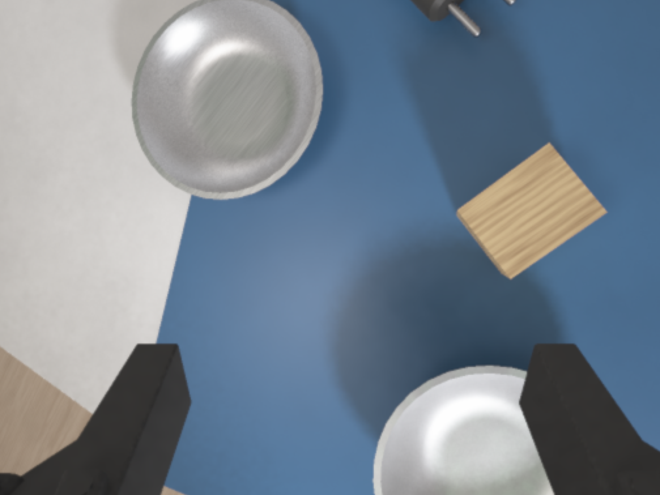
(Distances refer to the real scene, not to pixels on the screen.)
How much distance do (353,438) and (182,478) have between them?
3.70 inches

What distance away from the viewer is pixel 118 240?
0.863ft

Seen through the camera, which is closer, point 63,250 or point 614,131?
point 614,131

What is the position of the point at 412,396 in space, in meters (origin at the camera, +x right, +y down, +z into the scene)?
(0.033, 0.060, 0.197)

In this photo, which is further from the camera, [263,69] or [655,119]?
[263,69]

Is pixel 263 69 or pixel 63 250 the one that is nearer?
pixel 263 69

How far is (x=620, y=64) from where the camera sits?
0.662 feet

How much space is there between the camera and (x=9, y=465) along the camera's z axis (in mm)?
1111

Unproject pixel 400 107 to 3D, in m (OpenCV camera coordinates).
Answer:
(0.033, -0.066, 0.225)

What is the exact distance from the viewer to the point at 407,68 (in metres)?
0.224

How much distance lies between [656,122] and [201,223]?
213 millimetres

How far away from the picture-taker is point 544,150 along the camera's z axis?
177mm

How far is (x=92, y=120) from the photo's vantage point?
0.874 feet

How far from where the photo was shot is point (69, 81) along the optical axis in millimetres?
270

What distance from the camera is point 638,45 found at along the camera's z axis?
0.656 ft

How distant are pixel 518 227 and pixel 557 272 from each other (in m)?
0.045

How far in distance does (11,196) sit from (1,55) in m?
0.082
